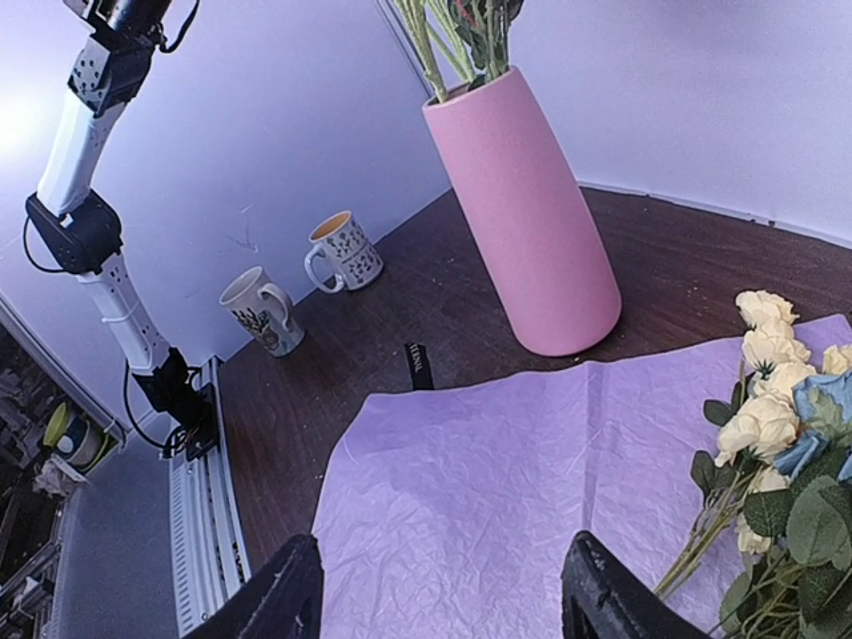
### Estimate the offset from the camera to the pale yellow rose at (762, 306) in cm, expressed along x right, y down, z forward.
(28.4, -0.8, 31.8)

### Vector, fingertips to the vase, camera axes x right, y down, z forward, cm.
(7.8, -13.1, 26.6)

